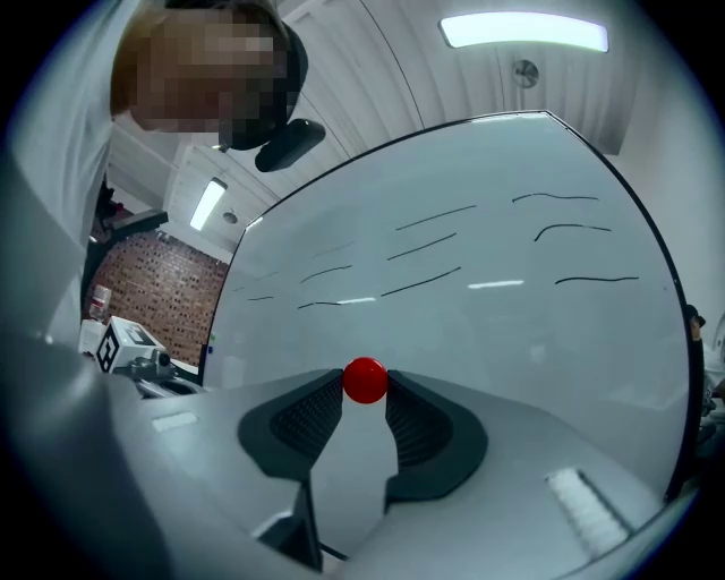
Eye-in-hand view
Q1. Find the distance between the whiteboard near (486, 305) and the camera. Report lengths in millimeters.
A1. around 168 millimeters

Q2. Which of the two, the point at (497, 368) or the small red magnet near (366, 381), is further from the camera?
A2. the point at (497, 368)

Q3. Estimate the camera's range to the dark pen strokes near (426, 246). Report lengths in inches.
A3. around 9.1 inches

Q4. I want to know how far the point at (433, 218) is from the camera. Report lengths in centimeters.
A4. around 24.2 centimeters

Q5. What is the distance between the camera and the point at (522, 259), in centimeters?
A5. around 16.0 centimeters

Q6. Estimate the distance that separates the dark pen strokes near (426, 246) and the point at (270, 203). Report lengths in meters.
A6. around 2.316 meters

